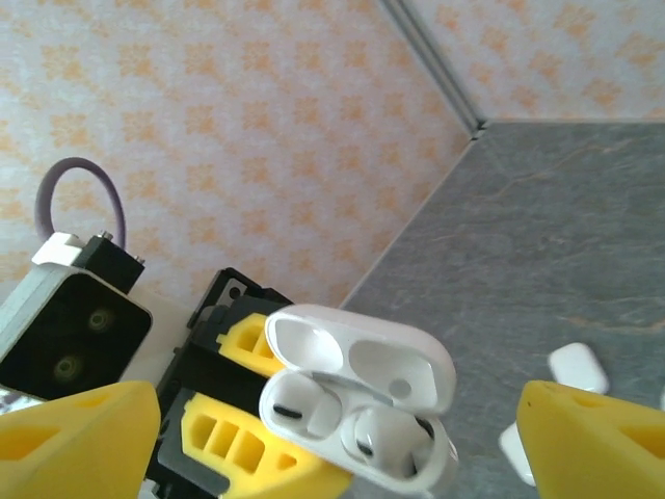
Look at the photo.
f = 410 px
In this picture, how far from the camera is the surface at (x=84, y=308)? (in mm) 139
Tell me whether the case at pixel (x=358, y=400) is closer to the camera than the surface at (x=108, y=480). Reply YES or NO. NO
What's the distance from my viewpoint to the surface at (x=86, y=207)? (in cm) 63.2
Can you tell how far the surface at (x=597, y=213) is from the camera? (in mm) 535
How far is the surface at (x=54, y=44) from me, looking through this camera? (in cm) 56.4
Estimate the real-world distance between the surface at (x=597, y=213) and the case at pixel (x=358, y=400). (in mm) 547
